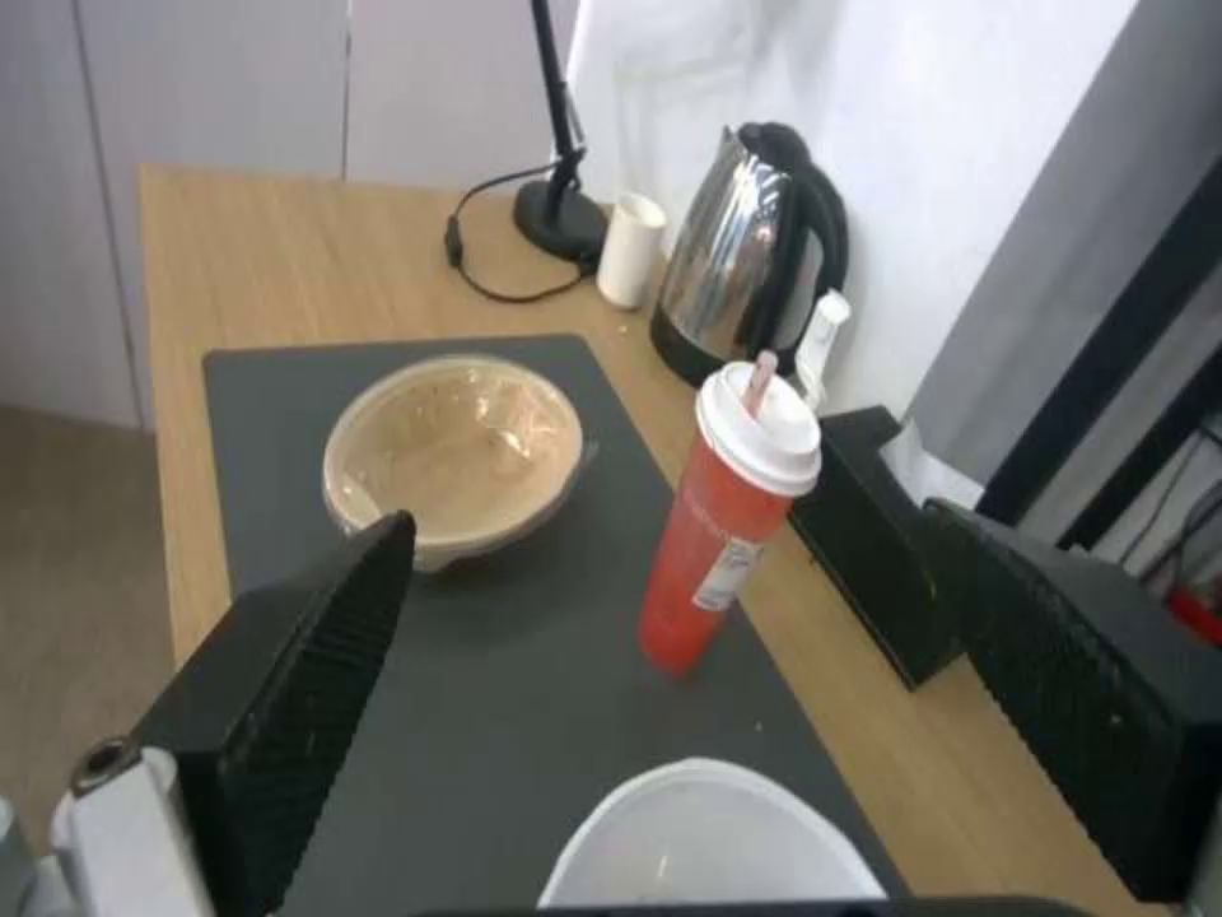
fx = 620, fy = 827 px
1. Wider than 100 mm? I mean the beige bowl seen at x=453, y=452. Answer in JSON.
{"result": true}
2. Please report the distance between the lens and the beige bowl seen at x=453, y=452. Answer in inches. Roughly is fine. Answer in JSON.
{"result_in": 21}
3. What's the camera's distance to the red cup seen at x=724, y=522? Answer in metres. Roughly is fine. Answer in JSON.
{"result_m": 0.41}
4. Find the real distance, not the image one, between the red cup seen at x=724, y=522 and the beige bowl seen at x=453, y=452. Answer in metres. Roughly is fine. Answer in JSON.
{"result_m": 0.25}
